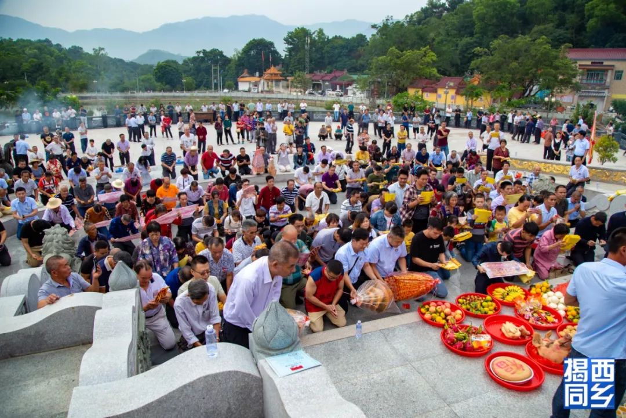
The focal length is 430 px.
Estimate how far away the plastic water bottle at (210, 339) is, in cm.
412.5
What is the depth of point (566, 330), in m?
6.145
